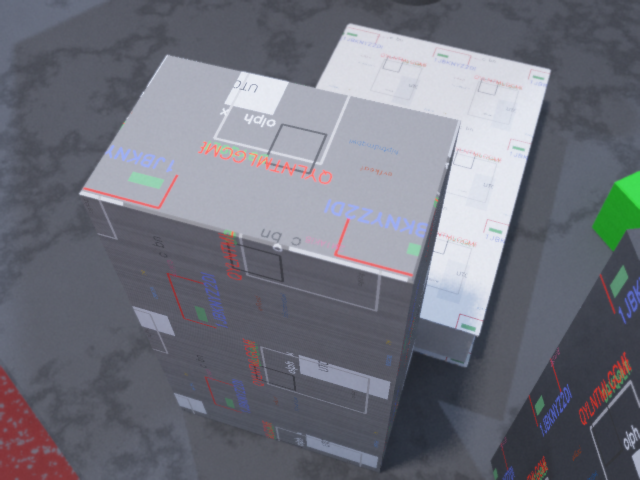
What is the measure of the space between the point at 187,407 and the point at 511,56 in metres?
0.304

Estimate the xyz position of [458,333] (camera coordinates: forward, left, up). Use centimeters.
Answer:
(33.5, -6.4, -4.3)

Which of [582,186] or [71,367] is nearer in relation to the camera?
[71,367]

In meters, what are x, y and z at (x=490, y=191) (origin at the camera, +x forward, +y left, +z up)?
(0.370, -0.086, 0.025)

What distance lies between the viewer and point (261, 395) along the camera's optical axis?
293 millimetres

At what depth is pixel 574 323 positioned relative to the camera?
0.215 meters

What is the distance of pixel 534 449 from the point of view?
26.4cm

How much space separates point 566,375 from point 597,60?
0.311 meters

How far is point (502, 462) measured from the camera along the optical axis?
310 millimetres

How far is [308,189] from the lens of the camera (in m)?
0.204

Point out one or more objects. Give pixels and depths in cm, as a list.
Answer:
- box (276,248): 19.5 cm

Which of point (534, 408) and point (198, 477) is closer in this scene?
point (534, 408)

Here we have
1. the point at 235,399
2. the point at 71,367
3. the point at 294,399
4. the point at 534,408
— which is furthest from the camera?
the point at 71,367

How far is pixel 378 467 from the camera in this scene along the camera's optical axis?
321 millimetres

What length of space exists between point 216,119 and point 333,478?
0.183 meters

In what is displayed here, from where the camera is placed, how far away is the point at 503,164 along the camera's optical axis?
38.0cm

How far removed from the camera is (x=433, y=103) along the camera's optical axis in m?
0.405

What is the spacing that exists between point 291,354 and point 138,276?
5.8cm
